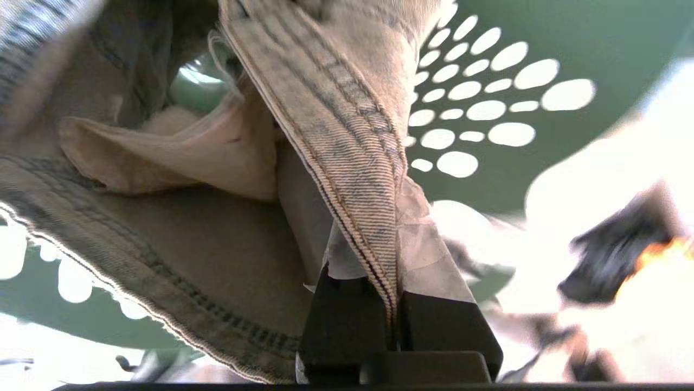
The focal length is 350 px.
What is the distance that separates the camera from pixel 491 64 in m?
0.262

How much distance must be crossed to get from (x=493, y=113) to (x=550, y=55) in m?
0.050

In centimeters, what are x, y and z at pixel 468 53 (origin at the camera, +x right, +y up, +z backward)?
(9.6, 11.3, -28.0)

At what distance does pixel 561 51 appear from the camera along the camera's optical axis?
0.227 meters

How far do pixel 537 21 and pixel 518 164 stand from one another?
0.347 feet

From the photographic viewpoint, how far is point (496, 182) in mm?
226

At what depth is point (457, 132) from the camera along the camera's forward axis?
0.257 metres

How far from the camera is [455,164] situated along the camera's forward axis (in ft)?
0.806

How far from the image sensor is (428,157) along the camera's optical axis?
0.261 meters

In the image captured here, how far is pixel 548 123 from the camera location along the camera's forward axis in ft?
0.721

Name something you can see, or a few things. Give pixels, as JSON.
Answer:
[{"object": "clothes", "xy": [353, 142]}]

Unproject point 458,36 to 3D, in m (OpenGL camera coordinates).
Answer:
(0.091, 0.132, -0.291)

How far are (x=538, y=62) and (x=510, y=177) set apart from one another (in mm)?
84

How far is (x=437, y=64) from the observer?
0.298 m

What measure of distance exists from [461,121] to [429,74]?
0.209 ft
